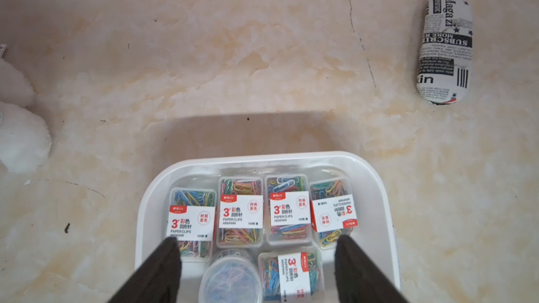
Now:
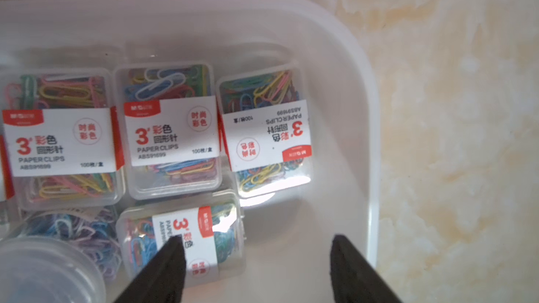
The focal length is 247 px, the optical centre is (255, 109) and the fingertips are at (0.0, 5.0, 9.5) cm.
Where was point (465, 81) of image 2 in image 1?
[439, 188]
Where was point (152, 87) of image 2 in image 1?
[280, 186]
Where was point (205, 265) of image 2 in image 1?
[304, 291]
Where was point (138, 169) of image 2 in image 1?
[272, 228]
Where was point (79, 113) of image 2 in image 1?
[251, 197]
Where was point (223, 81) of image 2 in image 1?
[311, 184]
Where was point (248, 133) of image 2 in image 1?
[325, 211]
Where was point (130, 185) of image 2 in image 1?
[267, 237]
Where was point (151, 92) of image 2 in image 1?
[279, 188]
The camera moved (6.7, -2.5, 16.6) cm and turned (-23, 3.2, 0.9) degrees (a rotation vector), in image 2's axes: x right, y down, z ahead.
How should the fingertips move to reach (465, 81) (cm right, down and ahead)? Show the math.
Match in image 1: (439, 188)
Lens distortion: small
With the camera's turn undone = (439, 188) rotated by (23, -3.2, -0.9) degrees = (412, 83)
Parallax in x = 412 − 465 = -53 px
Pixels from centre = 412 − 255 = 157 px
Depth = (focal length × move right − pixels from centre × move ahead) ÷ parallax = (247 × 6.7 − 157 × 16.6) ÷ (-53) = (1654.9 − 2606.2) ÷ (-53) = -951.3 ÷ (-53) = 17.9 cm
Right of the camera ≈ 15.2 cm
Down from the camera ≈ -1.9 cm
From the fingertips = (right, down, depth) − fingertips = (15.2, -1.9, 17.9) − (0.0, 5.0, 9.5) = (15.2, -6.9, 8.4) cm
If I closed now, would that point be between the fingertips? no
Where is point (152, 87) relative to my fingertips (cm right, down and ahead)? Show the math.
Match in image 1: (280, 186)
Lens distortion: small
With the camera's turn undone = (280, 186) rotated by (23, -3.2, -0.9) degrees = (266, 84)
Parallax in x = 266 − 152 = 114 px
Pixels from centre = 266 − 255 = 11 px
Depth = (focal length × move right − pixels from centre × move ahead) ÷ parallax = (247 × 6.7 − 11 × 16.6) ÷ 114 = (1654.9 − 182.6) ÷ 114 = 1472.3 ÷ 114 = 12.9 cm
Right of the camera = (x − centre x) × depth ÷ focal length = (152 − 255) × 12.9 ÷ 247 = -5.4 cm
Down from the camera = (y − centre y) × depth ÷ focal length = (87 − 109) × 12.9 ÷ 247 = -1.1 cm
From the fingertips = (right, down, depth) − fingertips = (-5.4, -1.1, 12.9) − (0.0, 5.0, 9.5) = (-5.4, -6.1, 3.4) cm
If I closed now, would that point be between the fingertips? no
